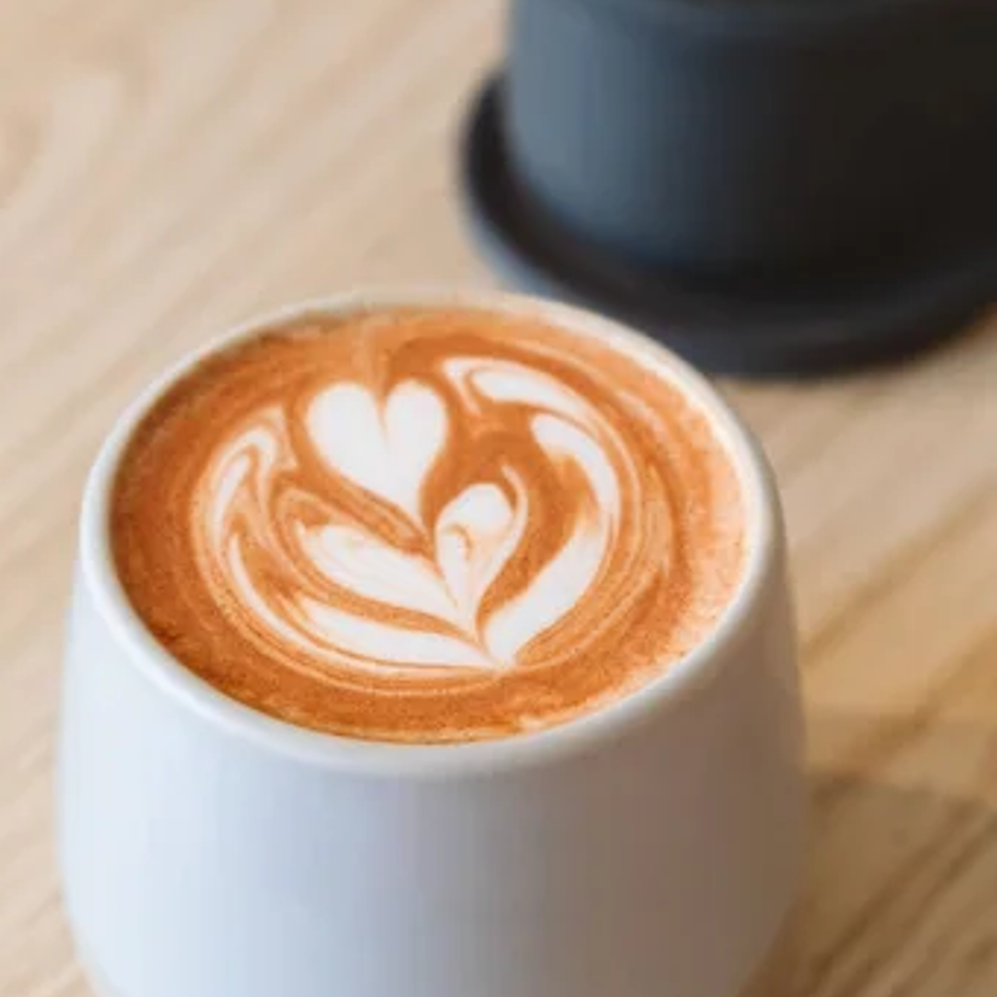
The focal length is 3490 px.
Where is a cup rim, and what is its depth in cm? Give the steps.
Location: (438, 752)
Endpoints: (80, 576), (778, 552)
Size in the image = sqrt((778 - 80)^2 + (576 - 552)^2) = 698 px
Real size: about 8.4 cm
Depth = focal length * real size / size in the image = 3490 * 8.4 / 698 = 42.0 cm
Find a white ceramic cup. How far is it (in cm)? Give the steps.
Location: (438, 887)
Endpoints: (68, 904), (799, 869)
Size in the image = sqrt((799 - 68)^2 + (904 - 869)^2) = 732 px
Real size: about 9.0 cm
Depth = focal length * real size / size in the image = 3490 * 9.0 / 732 = 42.9 cm
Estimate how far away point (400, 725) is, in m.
0.425
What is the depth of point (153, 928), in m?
0.440
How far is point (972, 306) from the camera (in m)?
0.571
